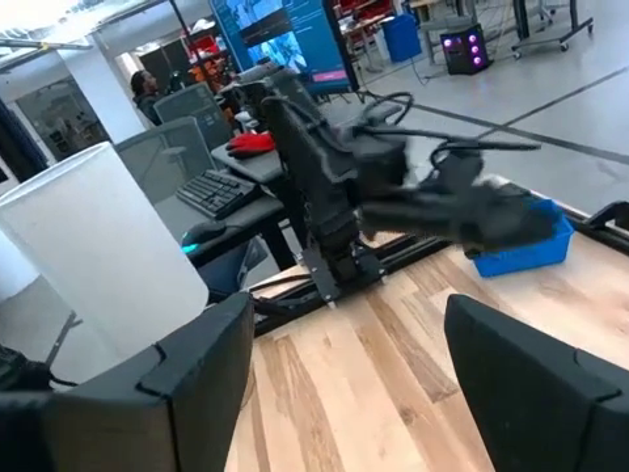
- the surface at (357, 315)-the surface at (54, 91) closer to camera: The surface at (357, 315).
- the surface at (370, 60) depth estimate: 244 inches.
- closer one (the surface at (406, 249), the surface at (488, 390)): The surface at (488, 390).
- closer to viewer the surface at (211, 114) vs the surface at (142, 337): The surface at (142, 337).
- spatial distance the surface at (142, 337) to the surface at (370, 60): 250 inches.
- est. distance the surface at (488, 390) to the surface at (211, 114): 130 inches.
